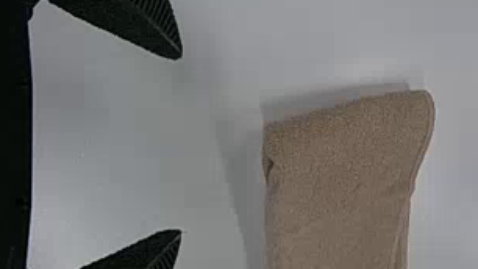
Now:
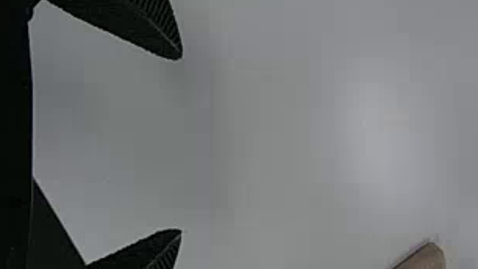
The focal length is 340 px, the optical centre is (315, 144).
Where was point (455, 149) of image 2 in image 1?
[441, 149]
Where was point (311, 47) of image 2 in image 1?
[276, 48]
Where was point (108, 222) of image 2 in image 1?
[61, 239]
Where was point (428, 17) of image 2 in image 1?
[404, 13]
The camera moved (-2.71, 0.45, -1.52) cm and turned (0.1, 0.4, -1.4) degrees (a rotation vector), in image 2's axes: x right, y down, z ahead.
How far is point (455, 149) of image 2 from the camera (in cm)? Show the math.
Match in image 1: (441, 149)
Lens distortion: small
Corrected for the turn = (441, 149) rotated by (-0.1, -0.4, 1.4) degrees = (438, 153)
Shift in x = 438 − 455 = -17 px
Pixels from centre = 438 − 315 = 123 px
Depth = (focal length × move right − pixels from centre × move ahead) / shift = (340 × (-2.71) − 123 × (-1.52)) / (-17) = (-921.4 − (-186.96)) / (-17) = -734.44 / (-17) = 43.2 cm
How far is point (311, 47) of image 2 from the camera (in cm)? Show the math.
Match in image 1: (276, 48)
Lens distortion: small
Corrected for the turn = (276, 48) rotated by (-0.1, -0.4, 1.4) degrees = (276, 48)
Shift in x = 276 − 311 = -35 px
Pixels from centre = 276 − 315 = -39 px
Depth = (focal length × move right − pixels from centre × move ahead) / shift = (340 × (-2.71) − (-39) × (-1.52)) / (-35) = (-921.4 − 59.28) / (-35) = -980.68 / (-35) = 28.0 cm
